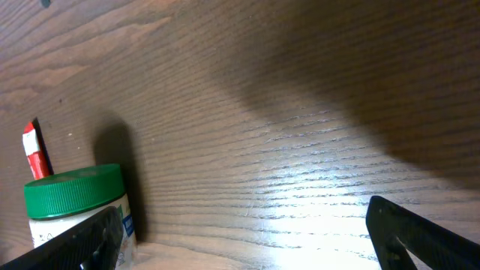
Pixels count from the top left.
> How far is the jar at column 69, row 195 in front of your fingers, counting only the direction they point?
around 0.062 m
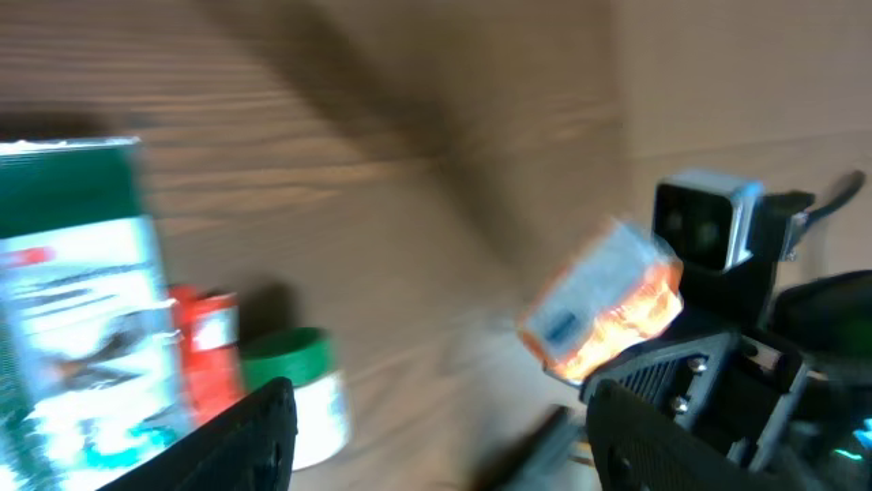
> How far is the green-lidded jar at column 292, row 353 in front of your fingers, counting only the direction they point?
around 0.162 m
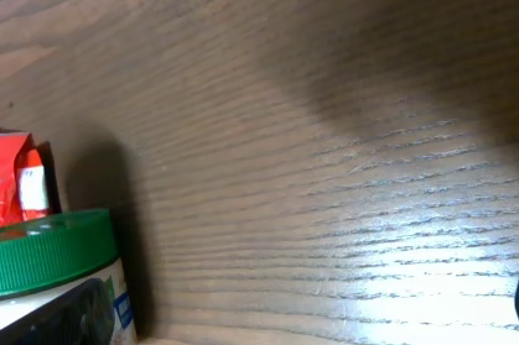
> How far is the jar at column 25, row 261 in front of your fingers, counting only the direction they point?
around 0.061 m
